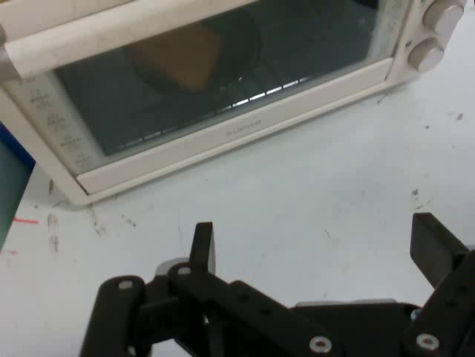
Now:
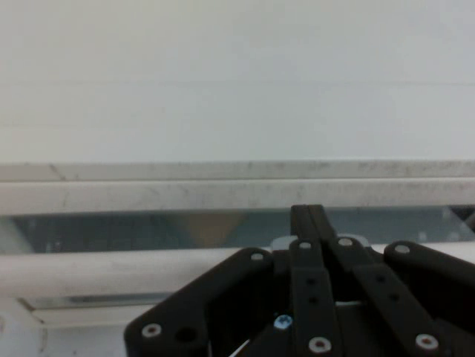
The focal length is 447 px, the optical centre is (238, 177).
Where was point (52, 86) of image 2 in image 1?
out of view
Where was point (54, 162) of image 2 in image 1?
out of view
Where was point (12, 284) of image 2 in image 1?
[63, 45]
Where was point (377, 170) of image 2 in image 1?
out of view
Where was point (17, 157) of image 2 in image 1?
out of view
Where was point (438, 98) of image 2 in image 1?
out of view
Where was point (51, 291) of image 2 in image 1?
[92, 46]
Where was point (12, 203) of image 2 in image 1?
[37, 18]
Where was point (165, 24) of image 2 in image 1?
out of view
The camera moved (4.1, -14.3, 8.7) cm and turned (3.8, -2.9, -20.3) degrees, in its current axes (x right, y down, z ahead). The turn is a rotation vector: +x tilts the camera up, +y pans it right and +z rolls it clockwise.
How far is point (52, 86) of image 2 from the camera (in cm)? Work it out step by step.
In image 1: out of view, so can't triangulate
Depth: about 24.9 cm
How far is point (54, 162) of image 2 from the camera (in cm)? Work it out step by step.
In image 1: out of view, so can't triangulate
Depth: about 22.3 cm
